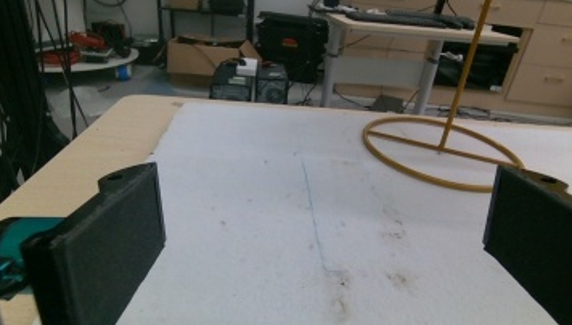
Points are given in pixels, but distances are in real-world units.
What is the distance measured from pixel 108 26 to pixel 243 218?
3.08m

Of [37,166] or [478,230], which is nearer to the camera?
[478,230]

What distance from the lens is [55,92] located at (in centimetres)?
210.8

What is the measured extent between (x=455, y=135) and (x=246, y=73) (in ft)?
4.23

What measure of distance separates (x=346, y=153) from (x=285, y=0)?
298.3 centimetres

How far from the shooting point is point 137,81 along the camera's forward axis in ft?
8.41

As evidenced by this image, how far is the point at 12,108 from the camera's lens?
0.99 meters

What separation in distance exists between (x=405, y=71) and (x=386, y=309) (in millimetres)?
2015

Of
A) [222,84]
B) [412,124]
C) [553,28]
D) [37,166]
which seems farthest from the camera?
[553,28]

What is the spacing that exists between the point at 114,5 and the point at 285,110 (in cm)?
309.5

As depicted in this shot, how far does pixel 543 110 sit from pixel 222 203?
128.69 inches

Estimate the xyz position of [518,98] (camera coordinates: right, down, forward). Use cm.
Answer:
(182.4, -49.9, 270.1)

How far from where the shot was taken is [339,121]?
0.41 metres

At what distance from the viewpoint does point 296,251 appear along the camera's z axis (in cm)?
21.4

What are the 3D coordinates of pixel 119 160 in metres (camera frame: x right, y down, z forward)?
(-0.155, -0.002, 0.327)

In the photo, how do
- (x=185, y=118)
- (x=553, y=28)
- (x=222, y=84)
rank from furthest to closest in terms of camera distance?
(x=553, y=28) > (x=222, y=84) > (x=185, y=118)

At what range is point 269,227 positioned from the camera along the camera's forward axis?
0.23m

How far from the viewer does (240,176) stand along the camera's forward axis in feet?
0.94

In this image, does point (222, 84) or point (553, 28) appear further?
point (553, 28)

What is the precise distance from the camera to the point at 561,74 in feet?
8.47

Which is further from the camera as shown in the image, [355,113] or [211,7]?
[211,7]

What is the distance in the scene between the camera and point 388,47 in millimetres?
2488

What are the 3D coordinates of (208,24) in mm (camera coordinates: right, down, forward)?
(-685, -1208, 3061)
